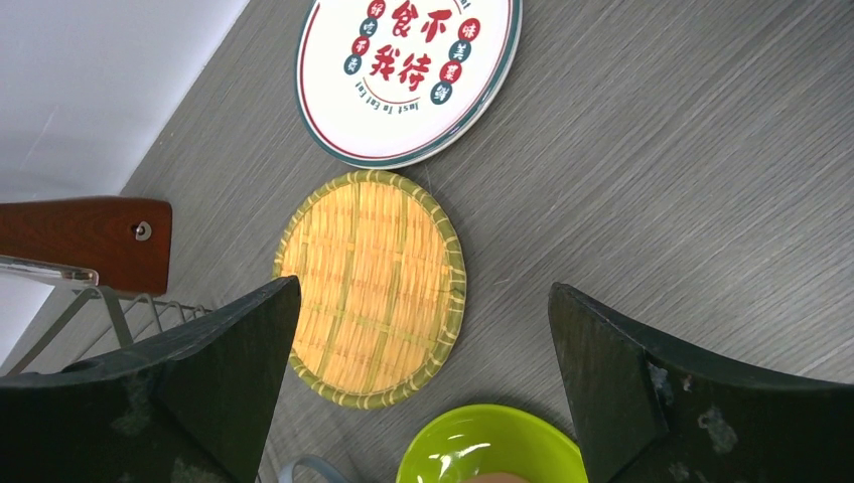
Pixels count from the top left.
In the gripper's forward direction, the gap from the tips to the tan woven round plate at (372, 252) measures 5 in.
Looking through the camera, the lime-green plate at (484, 438) is about 11 in away.
